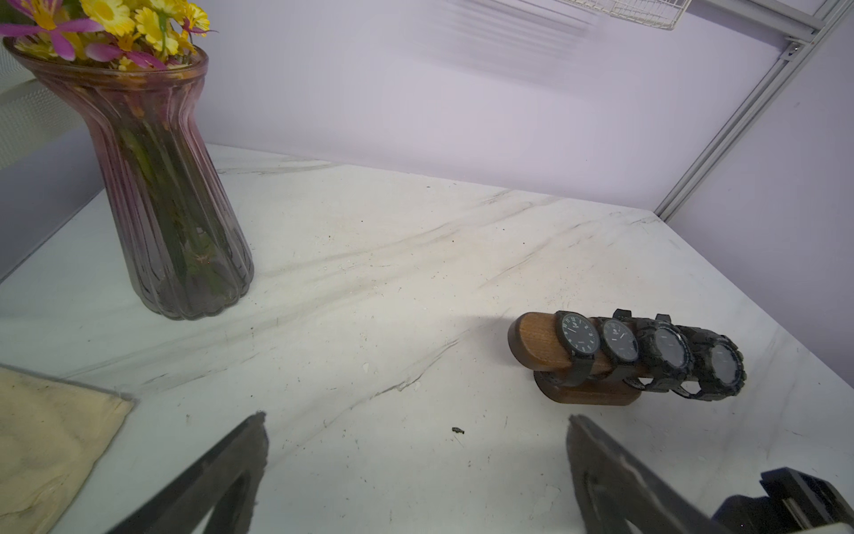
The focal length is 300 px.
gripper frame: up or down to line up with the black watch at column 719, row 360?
In the gripper frame, pointing straight at the black watch at column 719, row 360 requires the gripper to move down.
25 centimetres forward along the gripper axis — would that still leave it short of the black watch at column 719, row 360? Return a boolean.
False
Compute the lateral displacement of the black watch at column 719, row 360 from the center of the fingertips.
For the black watch at column 719, row 360: 11.7 inches to the right.
